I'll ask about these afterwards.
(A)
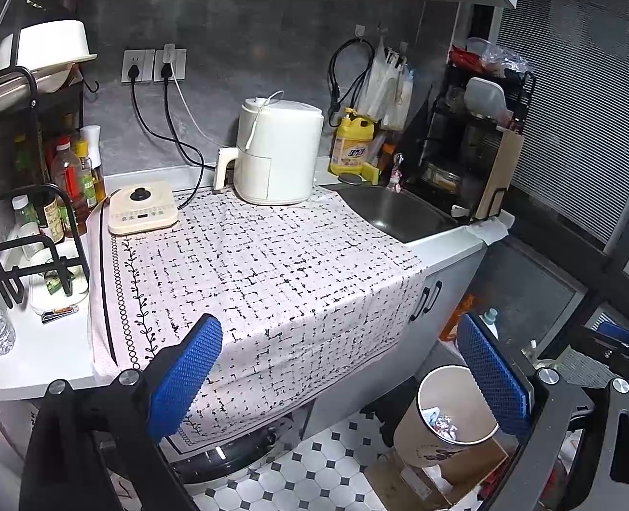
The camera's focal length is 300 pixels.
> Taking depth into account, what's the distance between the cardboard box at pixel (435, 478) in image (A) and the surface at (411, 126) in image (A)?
121.6 cm
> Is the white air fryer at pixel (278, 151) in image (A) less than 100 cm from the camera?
yes
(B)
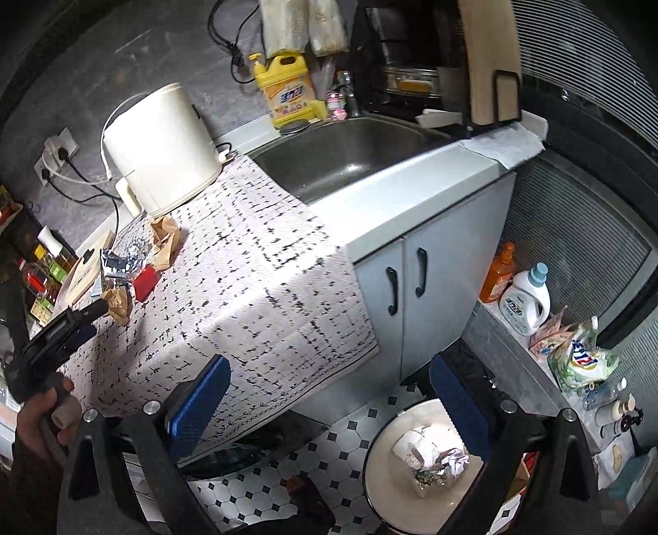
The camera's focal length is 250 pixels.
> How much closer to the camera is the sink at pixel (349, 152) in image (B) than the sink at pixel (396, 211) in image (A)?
43.3 cm
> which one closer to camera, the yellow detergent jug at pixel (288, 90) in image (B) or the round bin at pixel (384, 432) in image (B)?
the round bin
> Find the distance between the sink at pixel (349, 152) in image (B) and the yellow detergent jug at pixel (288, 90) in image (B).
24.4 cm
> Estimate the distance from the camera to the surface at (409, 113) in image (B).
43.1 cm
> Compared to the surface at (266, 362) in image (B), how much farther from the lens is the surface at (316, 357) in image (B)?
5.7 cm
